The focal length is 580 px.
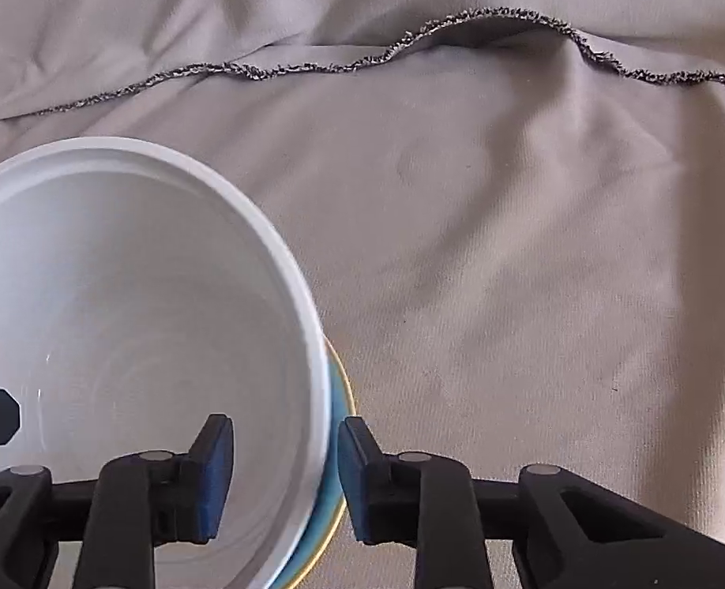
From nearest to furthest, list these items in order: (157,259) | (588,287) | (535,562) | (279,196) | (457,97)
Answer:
(535,562) < (157,259) < (588,287) < (279,196) < (457,97)

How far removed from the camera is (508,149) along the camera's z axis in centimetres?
36.2

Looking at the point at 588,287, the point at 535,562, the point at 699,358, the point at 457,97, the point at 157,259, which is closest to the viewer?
the point at 535,562

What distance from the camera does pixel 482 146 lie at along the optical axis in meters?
0.371

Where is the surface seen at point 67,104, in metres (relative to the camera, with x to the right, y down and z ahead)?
(-0.260, -0.172, 0.461)

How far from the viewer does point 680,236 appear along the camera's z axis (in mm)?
312

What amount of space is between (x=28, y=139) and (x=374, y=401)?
38.8 centimetres

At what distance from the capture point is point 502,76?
422 mm

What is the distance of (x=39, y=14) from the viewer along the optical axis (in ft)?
1.416

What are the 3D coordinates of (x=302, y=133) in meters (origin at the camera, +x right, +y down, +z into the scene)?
(-0.040, -0.110, 0.392)

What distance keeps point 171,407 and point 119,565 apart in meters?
0.098

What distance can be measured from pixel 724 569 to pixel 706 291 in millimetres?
268

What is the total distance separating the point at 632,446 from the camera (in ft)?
0.807

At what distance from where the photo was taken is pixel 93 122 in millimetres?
441

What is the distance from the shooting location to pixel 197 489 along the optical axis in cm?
8.5

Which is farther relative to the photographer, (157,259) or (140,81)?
(140,81)

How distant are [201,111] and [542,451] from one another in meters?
0.340

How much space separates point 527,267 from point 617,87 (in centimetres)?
20.7

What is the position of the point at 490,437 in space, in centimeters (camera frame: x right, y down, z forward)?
(5.8, 6.4, 25.6)

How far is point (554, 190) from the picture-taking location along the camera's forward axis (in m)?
0.338

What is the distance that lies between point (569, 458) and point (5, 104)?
54.7 centimetres

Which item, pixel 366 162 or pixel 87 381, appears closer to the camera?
pixel 87 381

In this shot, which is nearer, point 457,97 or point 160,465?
point 160,465
